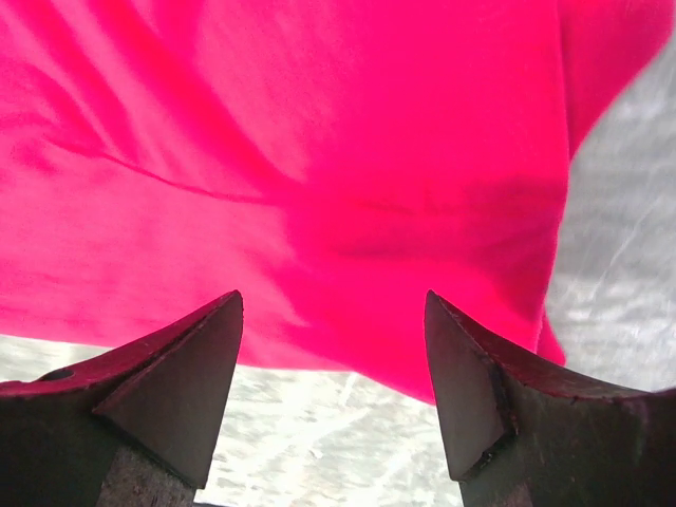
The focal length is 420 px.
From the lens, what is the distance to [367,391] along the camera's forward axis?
0.223 metres

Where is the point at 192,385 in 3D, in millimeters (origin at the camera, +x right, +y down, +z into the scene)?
(-38, 33, 102)

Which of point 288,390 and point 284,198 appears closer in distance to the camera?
point 284,198

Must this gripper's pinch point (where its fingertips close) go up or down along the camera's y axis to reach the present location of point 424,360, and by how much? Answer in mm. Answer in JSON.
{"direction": "down", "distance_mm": 35}

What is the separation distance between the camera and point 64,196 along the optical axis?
0.189 m

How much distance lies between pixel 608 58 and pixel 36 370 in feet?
1.097

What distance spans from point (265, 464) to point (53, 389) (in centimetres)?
23.5

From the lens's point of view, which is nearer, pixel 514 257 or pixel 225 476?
pixel 514 257

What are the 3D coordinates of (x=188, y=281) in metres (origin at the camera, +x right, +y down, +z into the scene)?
(-0.077, 0.015, 0.202)

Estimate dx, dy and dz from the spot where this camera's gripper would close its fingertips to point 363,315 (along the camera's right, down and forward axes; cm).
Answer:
(1.4, 1.2, 4.8)

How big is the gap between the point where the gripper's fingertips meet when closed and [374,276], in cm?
4.2

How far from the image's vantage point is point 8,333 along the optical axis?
22.4 centimetres

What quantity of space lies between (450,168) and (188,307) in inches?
5.65

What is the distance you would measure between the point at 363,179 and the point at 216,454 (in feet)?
0.697

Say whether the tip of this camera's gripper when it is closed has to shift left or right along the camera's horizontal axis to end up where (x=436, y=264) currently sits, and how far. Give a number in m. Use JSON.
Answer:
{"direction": "right", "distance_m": 0.044}

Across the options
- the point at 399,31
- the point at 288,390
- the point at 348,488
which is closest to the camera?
the point at 399,31

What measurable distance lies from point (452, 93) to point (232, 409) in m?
0.208

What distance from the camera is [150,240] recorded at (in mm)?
192

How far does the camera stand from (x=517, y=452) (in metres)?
0.067

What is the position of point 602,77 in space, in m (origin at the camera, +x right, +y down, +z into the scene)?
(0.086, -0.059, 0.138)

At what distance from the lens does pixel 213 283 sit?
0.660 ft

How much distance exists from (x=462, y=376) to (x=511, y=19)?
0.113 metres

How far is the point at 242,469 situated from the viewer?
0.272 meters

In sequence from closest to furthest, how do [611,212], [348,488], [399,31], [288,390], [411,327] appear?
1. [399,31]
2. [611,212]
3. [411,327]
4. [288,390]
5. [348,488]

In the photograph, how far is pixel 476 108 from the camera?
5.82 inches

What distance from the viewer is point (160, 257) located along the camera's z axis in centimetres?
19.6
